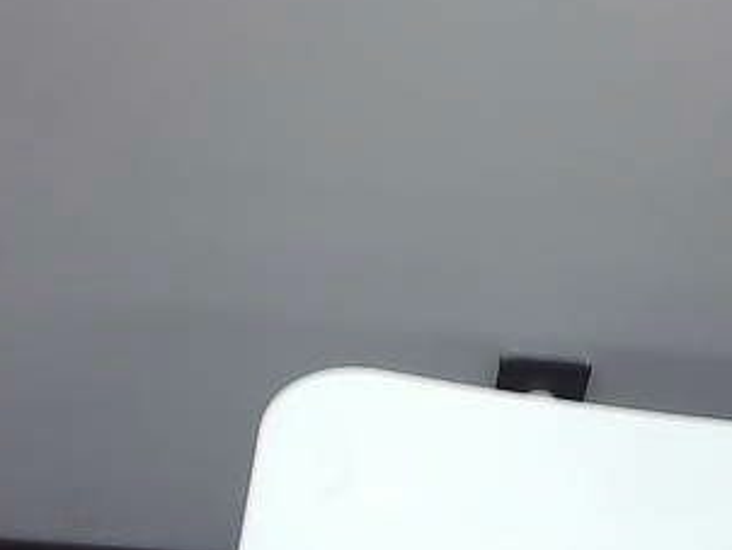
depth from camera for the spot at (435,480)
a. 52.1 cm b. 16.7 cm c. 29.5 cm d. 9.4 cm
a. 52.1 cm

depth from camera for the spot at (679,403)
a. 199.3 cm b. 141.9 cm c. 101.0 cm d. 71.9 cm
c. 101.0 cm

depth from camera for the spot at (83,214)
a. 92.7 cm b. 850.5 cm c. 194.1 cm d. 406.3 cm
a. 92.7 cm

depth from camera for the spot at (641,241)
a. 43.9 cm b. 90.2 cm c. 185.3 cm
b. 90.2 cm

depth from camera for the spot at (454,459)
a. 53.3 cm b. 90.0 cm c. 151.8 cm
a. 53.3 cm

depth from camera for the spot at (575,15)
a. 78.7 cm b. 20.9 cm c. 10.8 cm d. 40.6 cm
a. 78.7 cm

